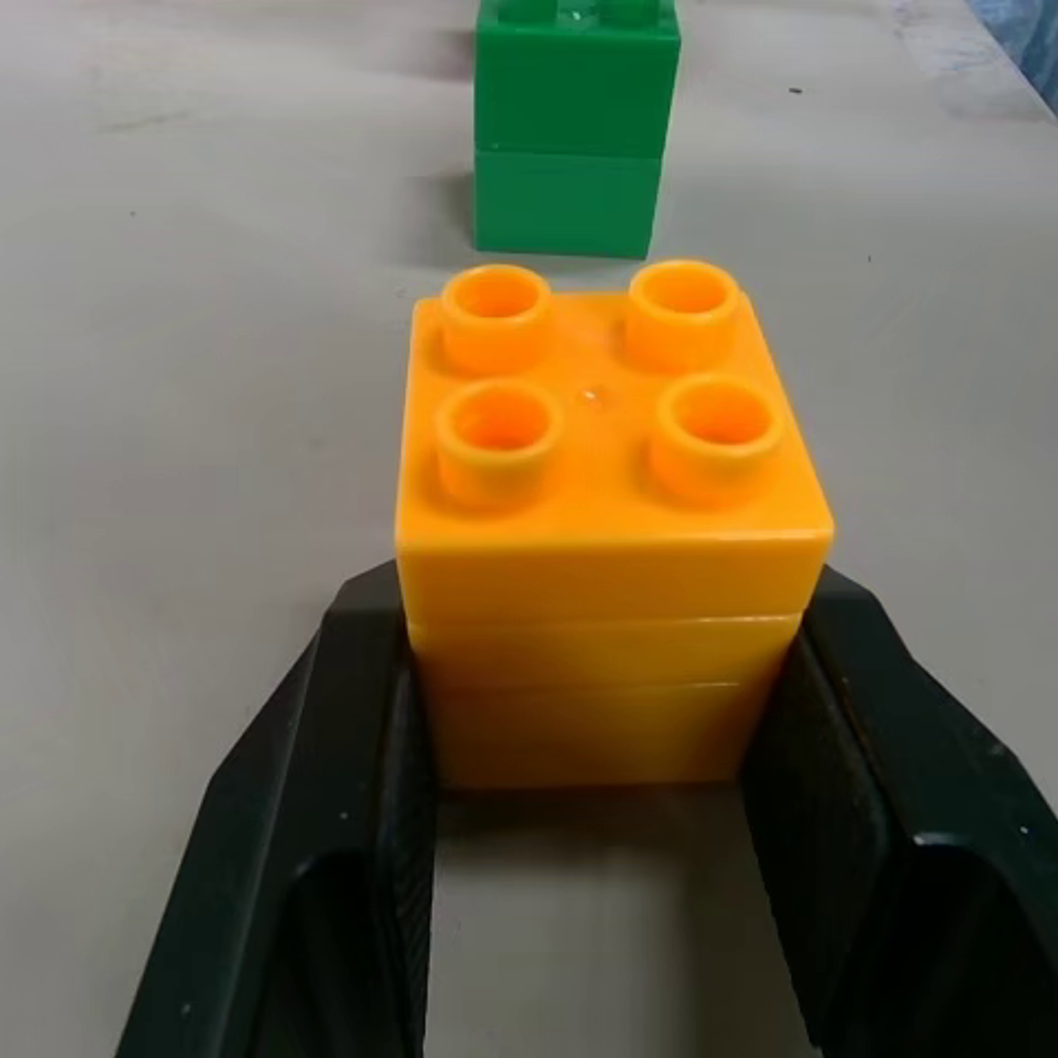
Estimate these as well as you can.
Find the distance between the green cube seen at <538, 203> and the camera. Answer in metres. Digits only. 0.147
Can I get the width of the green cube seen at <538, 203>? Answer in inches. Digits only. 0.7
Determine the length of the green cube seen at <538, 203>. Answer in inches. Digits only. 1.2
